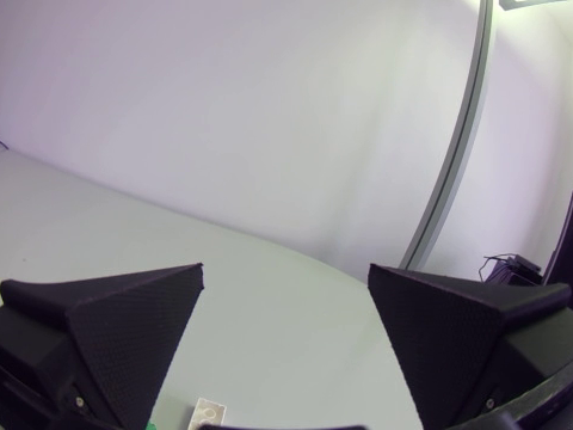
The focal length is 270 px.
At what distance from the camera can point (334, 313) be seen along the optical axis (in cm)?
55.1

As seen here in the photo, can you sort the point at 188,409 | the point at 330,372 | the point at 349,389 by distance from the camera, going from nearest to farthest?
1. the point at 188,409
2. the point at 349,389
3. the point at 330,372

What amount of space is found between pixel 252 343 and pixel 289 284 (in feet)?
0.79

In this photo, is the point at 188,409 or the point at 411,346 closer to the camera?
the point at 411,346

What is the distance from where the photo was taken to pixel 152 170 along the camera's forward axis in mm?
733

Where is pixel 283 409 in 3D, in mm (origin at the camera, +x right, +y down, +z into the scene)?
(-4, 243, 277)

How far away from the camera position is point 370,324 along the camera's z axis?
549 millimetres

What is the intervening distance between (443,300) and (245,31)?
82.2 cm

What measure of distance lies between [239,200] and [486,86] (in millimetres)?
812

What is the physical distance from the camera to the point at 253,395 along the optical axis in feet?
0.93

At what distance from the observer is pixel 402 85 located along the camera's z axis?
76.9cm

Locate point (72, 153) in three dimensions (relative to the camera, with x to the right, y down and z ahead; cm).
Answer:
(-69.5, -18.8, 66.2)

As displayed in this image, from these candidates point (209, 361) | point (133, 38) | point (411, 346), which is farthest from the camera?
point (133, 38)

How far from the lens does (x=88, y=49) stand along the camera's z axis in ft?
1.86

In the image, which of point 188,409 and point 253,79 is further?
point 253,79

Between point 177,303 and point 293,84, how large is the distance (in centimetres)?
75.9

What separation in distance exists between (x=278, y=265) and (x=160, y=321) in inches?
24.71

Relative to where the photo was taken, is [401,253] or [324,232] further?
[401,253]

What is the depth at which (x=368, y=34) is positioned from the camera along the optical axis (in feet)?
2.30

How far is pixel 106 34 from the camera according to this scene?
564 mm

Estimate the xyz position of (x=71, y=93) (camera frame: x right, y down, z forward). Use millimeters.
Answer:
(-695, -376, 601)

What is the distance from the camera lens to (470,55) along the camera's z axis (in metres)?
0.76

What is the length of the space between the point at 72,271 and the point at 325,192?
27.92 inches
